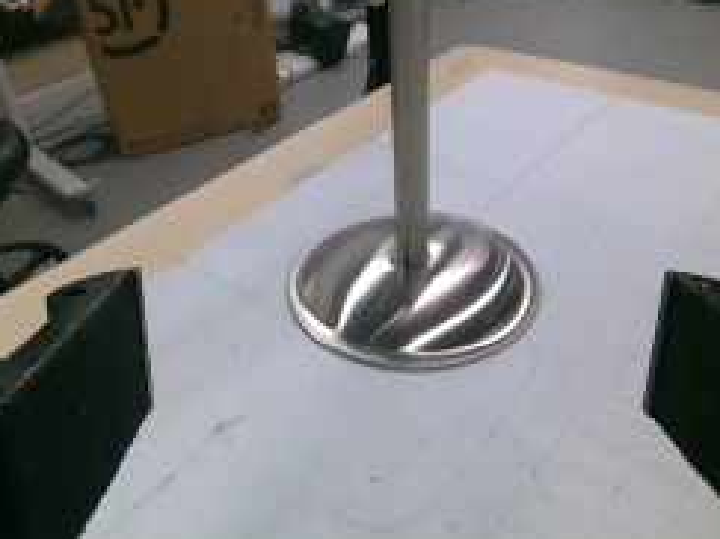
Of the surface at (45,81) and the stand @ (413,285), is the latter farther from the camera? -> no
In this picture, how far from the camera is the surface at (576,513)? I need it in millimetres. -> 268 millimetres
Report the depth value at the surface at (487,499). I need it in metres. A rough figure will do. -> 0.27 metres
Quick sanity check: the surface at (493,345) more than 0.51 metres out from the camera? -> no
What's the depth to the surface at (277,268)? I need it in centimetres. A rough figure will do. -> 41 centimetres
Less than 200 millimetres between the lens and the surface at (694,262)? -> no
